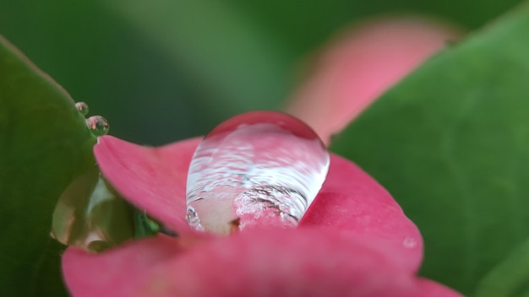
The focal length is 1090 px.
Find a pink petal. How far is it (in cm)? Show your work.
Position in the image: (328, 210)
Opposite edges: (100, 164), (414, 225)
Span in the image = √((414 − 100)² + (225 − 164)²) = 320 px
Real span ≈ 1.1 cm
Depth = focal length × real span / span in the image = 1090 × 1.1 / 320 = 3.7 cm
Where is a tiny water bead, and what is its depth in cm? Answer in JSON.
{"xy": [255, 174], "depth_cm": 3.9}
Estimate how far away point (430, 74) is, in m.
0.052
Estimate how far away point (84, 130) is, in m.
0.041
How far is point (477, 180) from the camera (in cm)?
5.1
